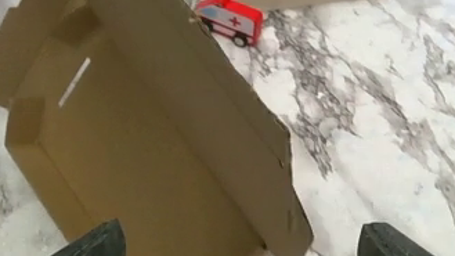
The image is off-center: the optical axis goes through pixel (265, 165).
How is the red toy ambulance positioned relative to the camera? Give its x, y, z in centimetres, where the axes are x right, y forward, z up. (-3.7, 52.6, 14.3)
